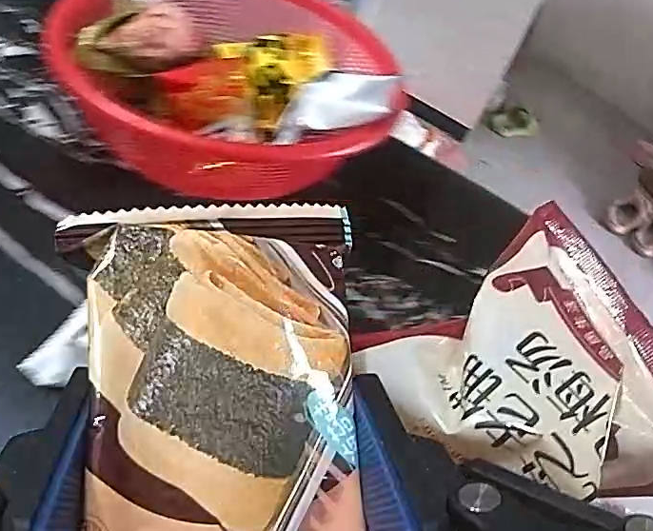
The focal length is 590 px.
Please tell me the depth of the red basket near column 223, row 76 as seen from the camera. Report lengths in cm. -> Approximately 25.3 cm.
How much farther from the viewer is the spot at column 118, row 131 than the white-and-red bag near column 555, row 370? Report lengths in cm. -> Approximately 10.8 cm.
What's the camera depth reading for the brown seaweed-cracker snack bag near column 212, row 429? Report lengths in cm. -> Approximately 10.2 cm.
Range to the spot at column 473, row 283? Report lengths in cm. -> Approximately 30.0 cm.
Tell me the distance between the brown seaweed-cracker snack bag near column 212, row 429 and the red basket near column 223, row 76. Report lengths in cm. -> Approximately 19.3 cm.
Guess how far the spot at column 464, row 443 is from the lens. Report lengths in cm. -> Approximately 11.7 cm.
Say the depth of the spot at column 557, row 257. Report lengths in cm. -> Approximately 13.8 cm.
